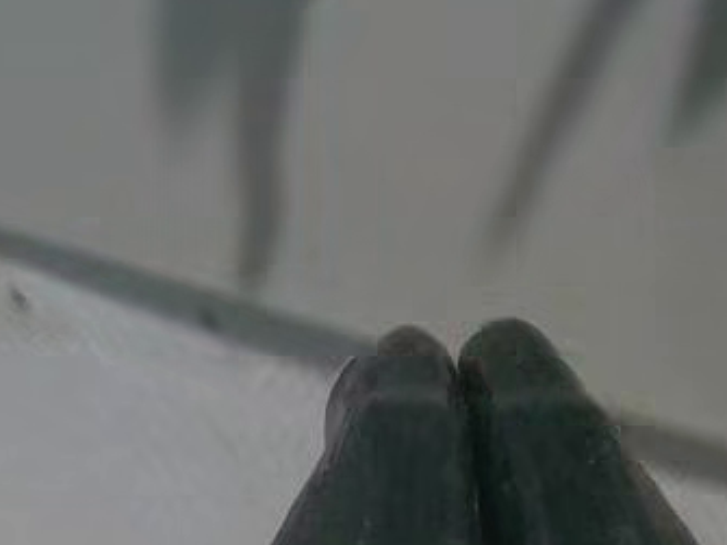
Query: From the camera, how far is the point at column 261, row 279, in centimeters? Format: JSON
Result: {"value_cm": 14.8}
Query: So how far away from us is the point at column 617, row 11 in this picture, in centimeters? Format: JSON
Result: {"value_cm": 10.5}
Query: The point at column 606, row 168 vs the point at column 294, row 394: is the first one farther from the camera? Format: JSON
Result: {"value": false}
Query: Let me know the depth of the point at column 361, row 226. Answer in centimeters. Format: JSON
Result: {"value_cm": 13.2}
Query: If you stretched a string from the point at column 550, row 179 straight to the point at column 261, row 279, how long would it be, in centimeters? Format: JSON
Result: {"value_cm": 5.5}
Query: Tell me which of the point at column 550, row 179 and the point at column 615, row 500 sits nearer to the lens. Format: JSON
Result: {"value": "point at column 615, row 500"}
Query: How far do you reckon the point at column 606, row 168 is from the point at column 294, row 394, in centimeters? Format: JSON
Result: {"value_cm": 7.0}
